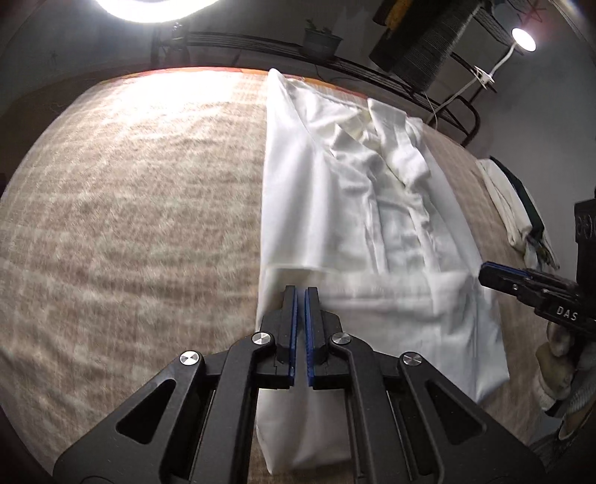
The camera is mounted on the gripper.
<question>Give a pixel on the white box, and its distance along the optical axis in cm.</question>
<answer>not in frame</answer>
<question>Estimate how far the brown plaid blanket at 130,209 lies from the surface at 437,333 in the physical scene. (in cm) Just the number.</question>
<answer>25.2</answer>
